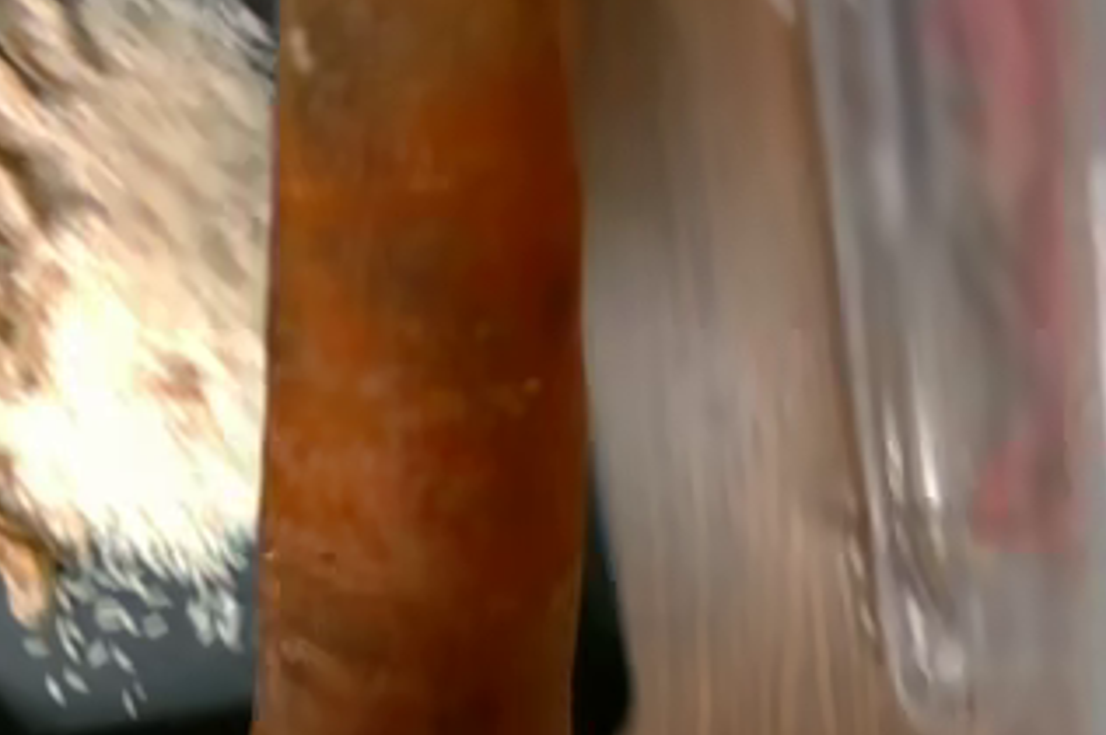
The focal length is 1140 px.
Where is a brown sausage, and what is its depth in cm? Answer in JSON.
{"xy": [428, 383], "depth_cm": 7.8}
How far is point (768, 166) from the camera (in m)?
0.226
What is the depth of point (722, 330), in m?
0.240
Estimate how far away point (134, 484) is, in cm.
25.7
